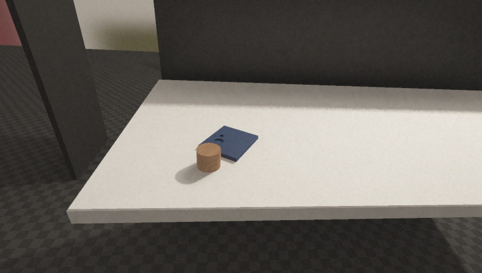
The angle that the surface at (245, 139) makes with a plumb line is 90 deg.
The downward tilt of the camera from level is 30 deg.
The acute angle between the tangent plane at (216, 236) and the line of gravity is 90 deg.
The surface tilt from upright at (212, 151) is 90 deg.
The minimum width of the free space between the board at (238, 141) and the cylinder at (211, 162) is 0.5 inches.
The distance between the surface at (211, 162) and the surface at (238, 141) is 4.2 inches.
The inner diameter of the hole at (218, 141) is 0.8 inches.
